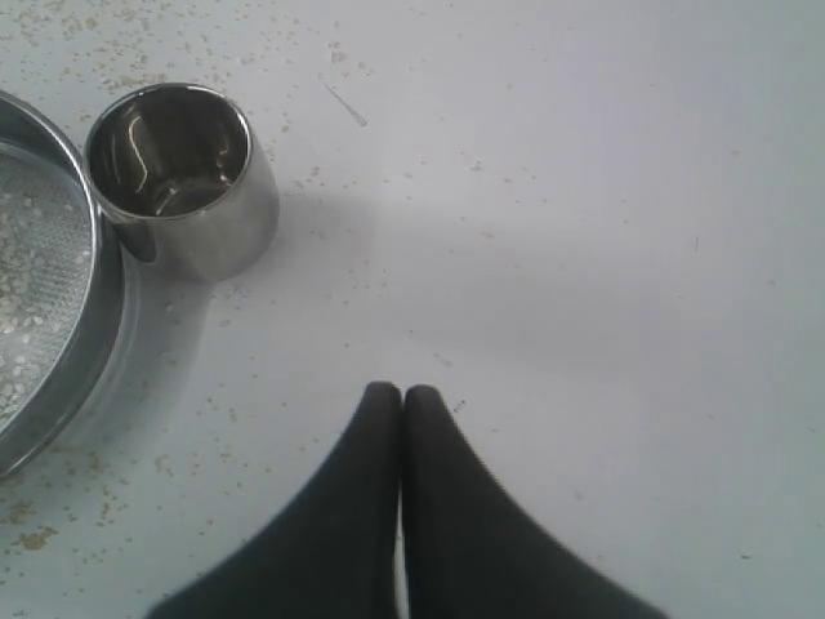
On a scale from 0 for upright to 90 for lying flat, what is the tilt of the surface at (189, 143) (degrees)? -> 6
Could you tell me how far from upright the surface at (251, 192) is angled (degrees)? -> 3
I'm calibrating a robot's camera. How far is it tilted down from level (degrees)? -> 67
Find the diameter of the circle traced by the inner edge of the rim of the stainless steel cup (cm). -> 6.7
